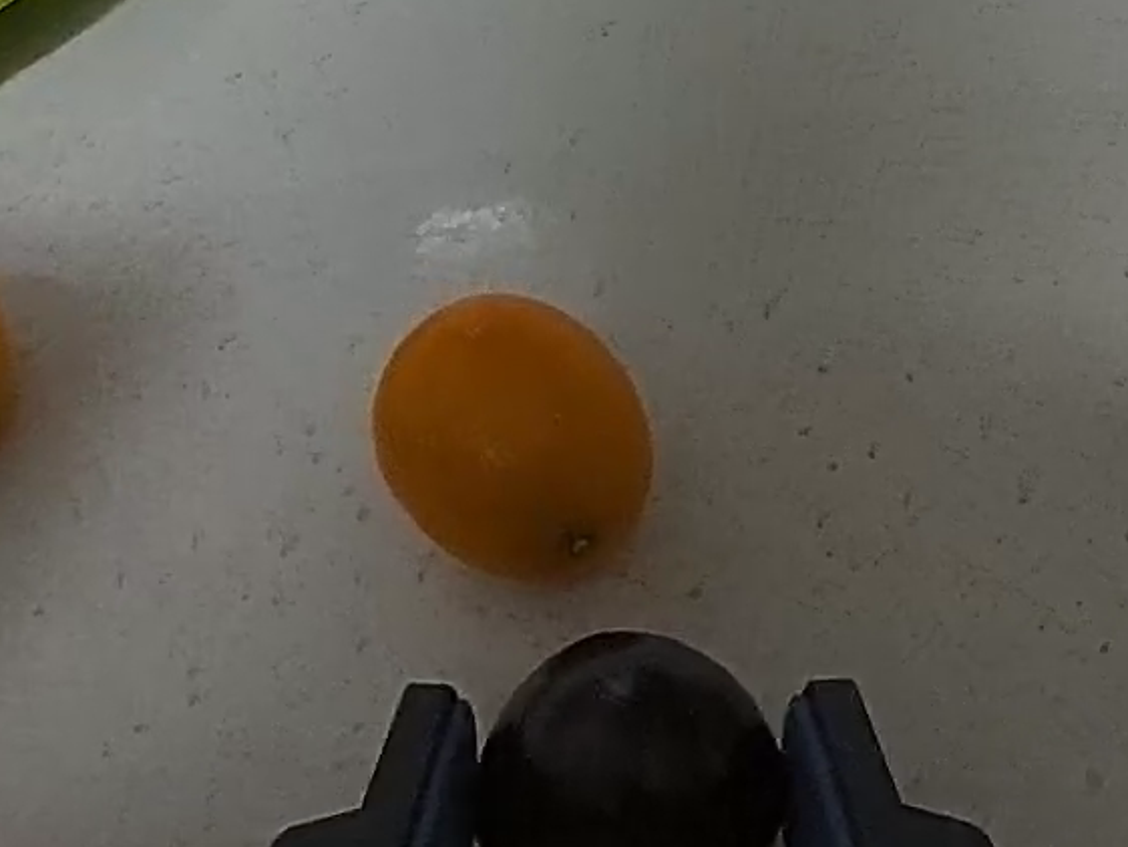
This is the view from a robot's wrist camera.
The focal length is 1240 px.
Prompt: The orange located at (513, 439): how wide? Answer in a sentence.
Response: The span of the orange located at (513, 439) from edge to edge is 3.4 cm.

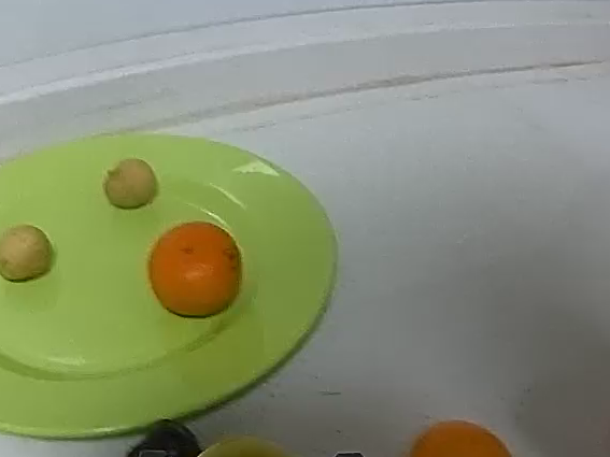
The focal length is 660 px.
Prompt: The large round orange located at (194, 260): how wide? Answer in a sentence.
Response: The span of the large round orange located at (194, 260) from edge to edge is 3.9 cm.

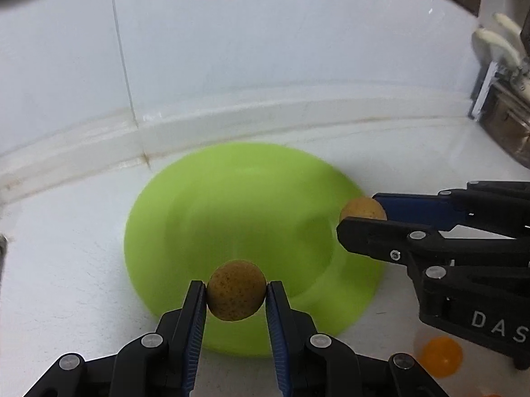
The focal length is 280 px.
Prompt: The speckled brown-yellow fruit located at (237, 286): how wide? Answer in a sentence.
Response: The span of the speckled brown-yellow fruit located at (237, 286) from edge to edge is 2.4 cm.

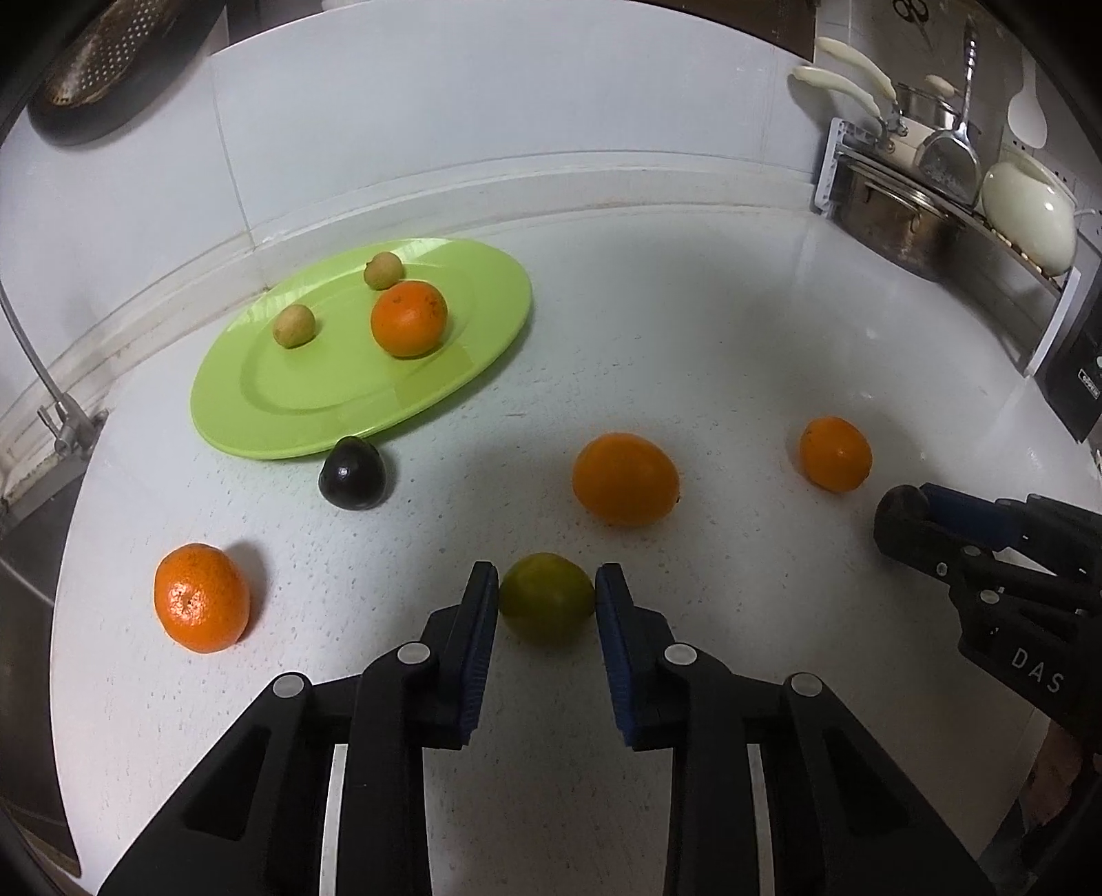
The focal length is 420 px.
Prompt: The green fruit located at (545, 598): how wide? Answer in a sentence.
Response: The span of the green fruit located at (545, 598) from edge to edge is 2.7 cm.

